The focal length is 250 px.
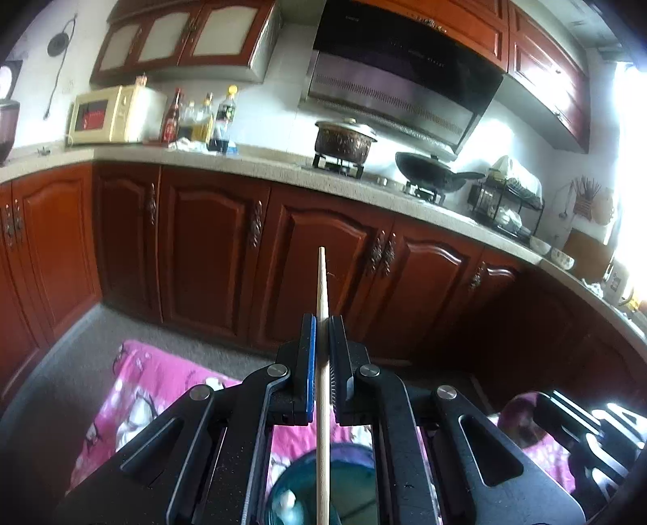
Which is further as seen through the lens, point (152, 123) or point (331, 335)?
point (152, 123)

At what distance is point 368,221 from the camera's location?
30.04 inches

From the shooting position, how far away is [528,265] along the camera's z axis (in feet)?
2.745

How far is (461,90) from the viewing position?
0.825 meters

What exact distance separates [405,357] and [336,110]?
48.00 inches

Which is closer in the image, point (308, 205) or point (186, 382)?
point (186, 382)

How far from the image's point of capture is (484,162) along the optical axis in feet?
3.783

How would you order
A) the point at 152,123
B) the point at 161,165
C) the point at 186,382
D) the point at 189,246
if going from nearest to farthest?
the point at 186,382, the point at 161,165, the point at 189,246, the point at 152,123

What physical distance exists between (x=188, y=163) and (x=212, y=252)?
311mm

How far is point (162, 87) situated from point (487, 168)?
1988 millimetres

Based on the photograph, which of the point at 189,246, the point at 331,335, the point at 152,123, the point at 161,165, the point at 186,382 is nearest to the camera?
the point at 331,335

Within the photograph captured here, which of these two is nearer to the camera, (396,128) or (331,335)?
(331,335)

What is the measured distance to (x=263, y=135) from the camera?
1130 millimetres

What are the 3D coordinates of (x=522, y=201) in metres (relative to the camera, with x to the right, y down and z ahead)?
(1.194, -0.370, 1.070)

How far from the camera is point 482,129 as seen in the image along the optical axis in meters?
1.069

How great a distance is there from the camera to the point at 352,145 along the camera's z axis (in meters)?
0.824

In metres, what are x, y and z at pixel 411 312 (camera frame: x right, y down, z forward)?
(0.353, 0.186, 0.907)

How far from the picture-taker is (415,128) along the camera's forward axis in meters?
1.081

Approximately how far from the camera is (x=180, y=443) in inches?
1.76

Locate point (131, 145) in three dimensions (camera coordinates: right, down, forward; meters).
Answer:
(-0.776, -0.491, 0.719)

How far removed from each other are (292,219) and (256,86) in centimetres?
86.5

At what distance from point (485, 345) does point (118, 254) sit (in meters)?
1.749

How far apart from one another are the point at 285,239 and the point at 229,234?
0.612 feet
